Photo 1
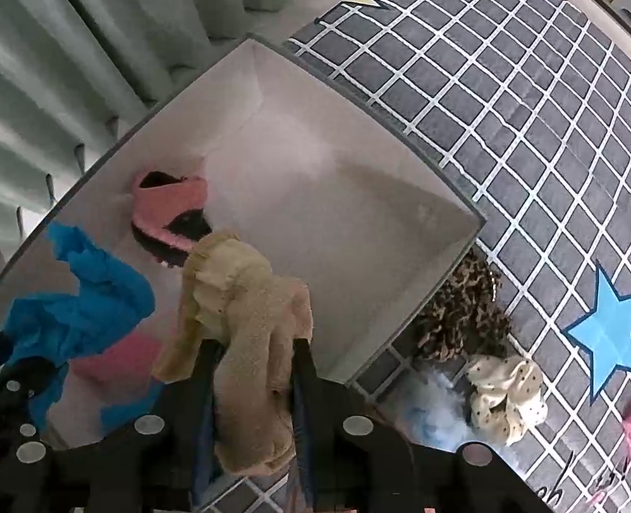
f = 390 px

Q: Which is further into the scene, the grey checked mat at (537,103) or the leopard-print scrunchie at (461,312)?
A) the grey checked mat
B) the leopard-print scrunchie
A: A) the grey checked mat
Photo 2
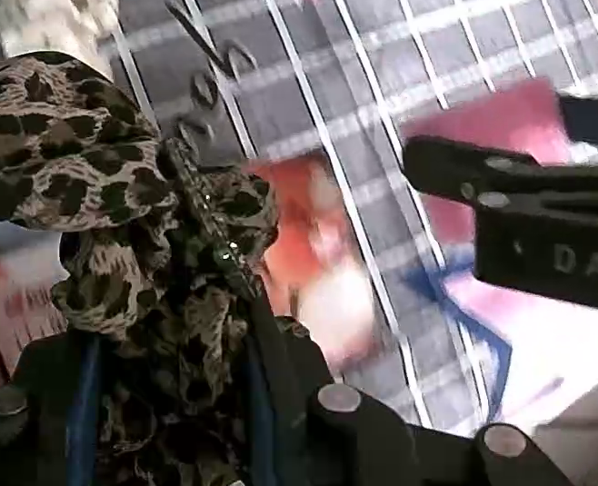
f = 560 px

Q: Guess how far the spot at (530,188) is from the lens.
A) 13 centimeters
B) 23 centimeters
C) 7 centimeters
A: A) 13 centimeters
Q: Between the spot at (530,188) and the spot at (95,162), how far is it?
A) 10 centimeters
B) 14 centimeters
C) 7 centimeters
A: A) 10 centimeters
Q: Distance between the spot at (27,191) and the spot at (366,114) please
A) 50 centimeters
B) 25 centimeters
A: B) 25 centimeters
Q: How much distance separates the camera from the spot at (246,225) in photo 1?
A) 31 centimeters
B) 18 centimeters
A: A) 31 centimeters
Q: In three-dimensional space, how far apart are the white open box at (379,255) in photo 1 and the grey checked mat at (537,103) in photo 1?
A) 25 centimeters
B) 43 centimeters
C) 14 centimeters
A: A) 25 centimeters
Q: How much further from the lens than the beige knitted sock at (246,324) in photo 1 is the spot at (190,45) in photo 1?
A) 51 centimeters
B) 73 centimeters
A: B) 73 centimeters
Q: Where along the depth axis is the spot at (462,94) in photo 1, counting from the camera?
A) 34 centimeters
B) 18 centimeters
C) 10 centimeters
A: A) 34 centimeters
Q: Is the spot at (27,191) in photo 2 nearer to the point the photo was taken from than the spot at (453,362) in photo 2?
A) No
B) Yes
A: B) Yes
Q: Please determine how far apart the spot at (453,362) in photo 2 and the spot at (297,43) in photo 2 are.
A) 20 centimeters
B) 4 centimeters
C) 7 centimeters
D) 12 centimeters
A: A) 20 centimeters
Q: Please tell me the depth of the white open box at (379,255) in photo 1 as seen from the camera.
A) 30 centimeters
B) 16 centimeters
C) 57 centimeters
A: A) 30 centimeters
